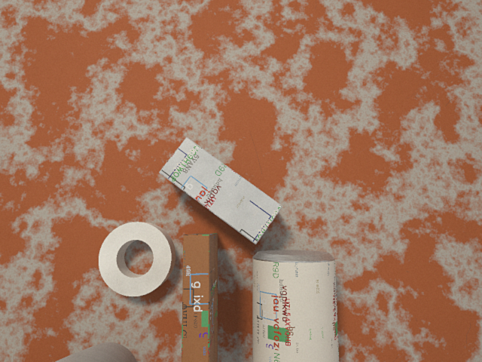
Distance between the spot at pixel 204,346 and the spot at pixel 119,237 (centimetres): 12.2 centimetres
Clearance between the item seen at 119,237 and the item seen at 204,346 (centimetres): 2.1 centimetres
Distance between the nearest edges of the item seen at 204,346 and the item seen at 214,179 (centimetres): 1.3 centimetres
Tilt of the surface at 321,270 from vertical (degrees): 61 deg
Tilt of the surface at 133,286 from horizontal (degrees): 0 deg
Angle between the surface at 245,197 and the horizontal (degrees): 0 deg
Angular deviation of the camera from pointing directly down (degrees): 9 deg
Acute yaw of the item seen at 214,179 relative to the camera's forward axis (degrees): 55 deg
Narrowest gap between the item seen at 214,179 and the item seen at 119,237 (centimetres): 4.0 centimetres
